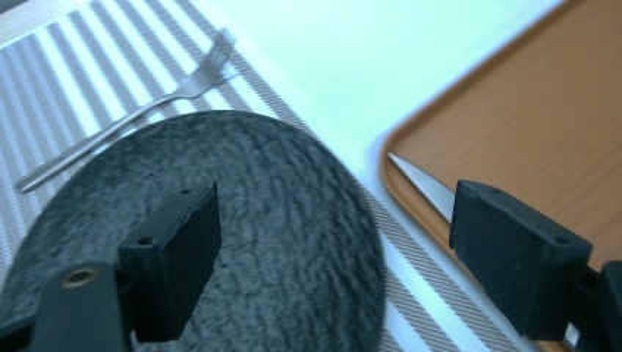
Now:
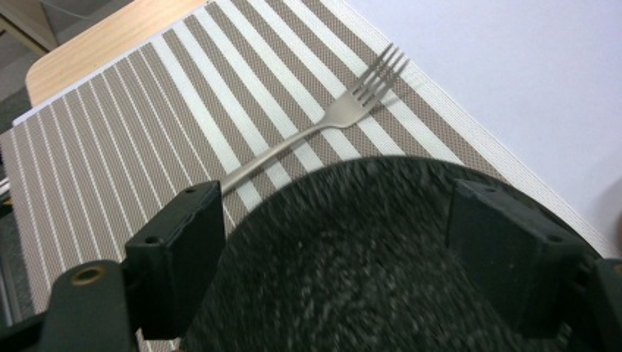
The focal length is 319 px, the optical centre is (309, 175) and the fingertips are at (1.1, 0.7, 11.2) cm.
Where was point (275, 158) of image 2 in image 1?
[130, 122]
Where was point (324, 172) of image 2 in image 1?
[169, 121]
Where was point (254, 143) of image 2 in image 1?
[115, 111]
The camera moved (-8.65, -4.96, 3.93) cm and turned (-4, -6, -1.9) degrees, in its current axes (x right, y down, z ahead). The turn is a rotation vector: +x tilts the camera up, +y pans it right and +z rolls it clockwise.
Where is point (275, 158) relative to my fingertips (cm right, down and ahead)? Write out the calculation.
Same point in image 1: (130, 122)
Lens distortion: small
Without the rotation = (130, 122) rotated by (4, 6, 1.9) degrees = (172, 97)
Shift in x = 172 − 275 = -103 px
Pixels from centre = 172 − 309 = -137 px
Depth = (focal length × move right − pixels from centre × move ahead) / shift = (319 × (-8.65) − (-137) × 3.93) / (-103) = (-2759.35 − (-538.41)) / (-103) = -2220.94 / (-103) = 21.6 cm
Right of the camera = (x − centre x) × depth / focal length = (275 − 309) × 21.6 / 319 = -2.3 cm
Down from the camera = (y − centre y) × depth / focal length = (158 − 175) × 21.6 / 319 = -1.2 cm
Offset = (right, down, depth) − fingertips = (-2.3, -1.2, 21.6) − (1.1, 0.7, 11.2) = (-3.4, -1.9, 10.4) cm
Between the fingers? no
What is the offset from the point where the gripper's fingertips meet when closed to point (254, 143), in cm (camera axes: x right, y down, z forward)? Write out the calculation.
Same point in image 1: (115, 111)
Lens distortion: small
Without the rotation = (115, 111) rotated by (4, 6, 1.9) degrees = (158, 86)
Shift in x = 158 − 254 = -96 px
Pixels from centre = 158 − 309 = -151 px
Depth = (focal length × move right − pixels from centre × move ahead) / shift = (319 × (-8.65) − (-151) × 3.93) / (-96) = (-2759.35 − (-593.43)) / (-96) = -2165.92 / (-96) = 22.6 cm
Right of the camera = (x − centre x) × depth / focal length = (254 − 309) × 22.6 / 319 = -3.9 cm
Down from the camera = (y − centre y) × depth / focal length = (143 − 175) × 22.6 / 319 = -2.3 cm
Offset = (right, down, depth) − fingertips = (-3.9, -2.3, 22.6) − (1.1, 0.7, 11.2) = (-5.0, -3.0, 11.4) cm
Between the fingers? no
